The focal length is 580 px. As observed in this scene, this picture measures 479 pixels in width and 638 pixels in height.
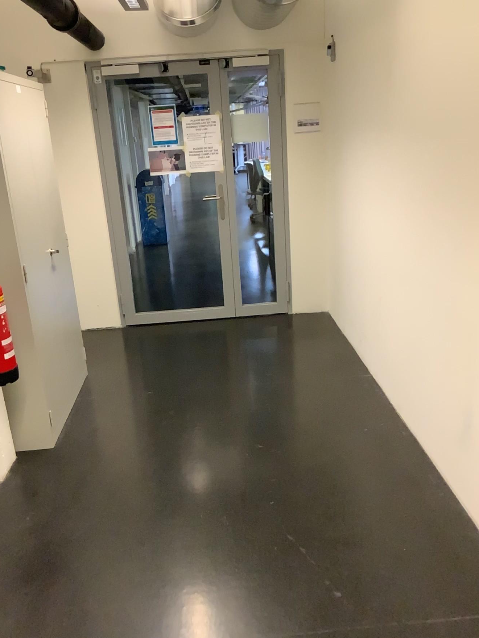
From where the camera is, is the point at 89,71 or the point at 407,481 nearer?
the point at 407,481

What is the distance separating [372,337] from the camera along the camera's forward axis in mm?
3600

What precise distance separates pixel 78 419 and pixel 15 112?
1719mm

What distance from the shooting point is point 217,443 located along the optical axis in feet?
10.0

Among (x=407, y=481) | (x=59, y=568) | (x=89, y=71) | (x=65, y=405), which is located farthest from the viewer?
(x=89, y=71)

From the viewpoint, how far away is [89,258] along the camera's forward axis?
482 centimetres

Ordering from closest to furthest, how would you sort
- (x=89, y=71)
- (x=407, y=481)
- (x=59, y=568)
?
(x=59, y=568)
(x=407, y=481)
(x=89, y=71)

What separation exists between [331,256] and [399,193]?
192cm

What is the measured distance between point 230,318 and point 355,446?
7.41 ft

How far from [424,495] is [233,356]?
6.37 ft

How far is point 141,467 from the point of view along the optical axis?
286 centimetres

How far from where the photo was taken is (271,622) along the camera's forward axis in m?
1.94

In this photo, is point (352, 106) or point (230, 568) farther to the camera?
point (352, 106)

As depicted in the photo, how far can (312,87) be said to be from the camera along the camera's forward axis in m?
4.33

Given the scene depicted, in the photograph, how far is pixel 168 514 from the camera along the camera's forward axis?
2.50 metres

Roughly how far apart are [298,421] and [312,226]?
2121 mm

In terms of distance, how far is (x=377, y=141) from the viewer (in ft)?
10.5

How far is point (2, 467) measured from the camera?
277 centimetres

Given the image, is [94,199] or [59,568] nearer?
[59,568]

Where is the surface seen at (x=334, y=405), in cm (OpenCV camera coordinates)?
(55, 50, 337)

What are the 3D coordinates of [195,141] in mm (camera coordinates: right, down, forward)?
(-350, -1410, 4580)

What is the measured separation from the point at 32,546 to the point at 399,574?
1434 mm

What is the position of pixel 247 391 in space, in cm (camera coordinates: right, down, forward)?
(5, 46, 363)
